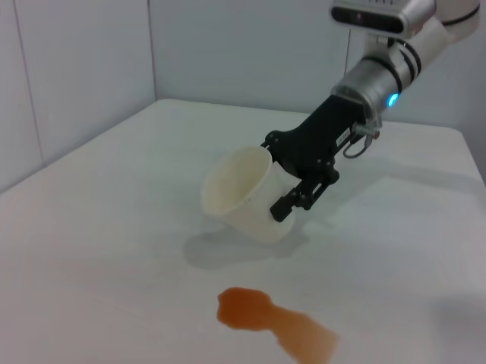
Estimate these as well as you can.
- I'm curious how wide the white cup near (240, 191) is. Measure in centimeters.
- Looks like 7.4 centimeters.
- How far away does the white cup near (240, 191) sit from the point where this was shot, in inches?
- I'd say 18.0 inches.
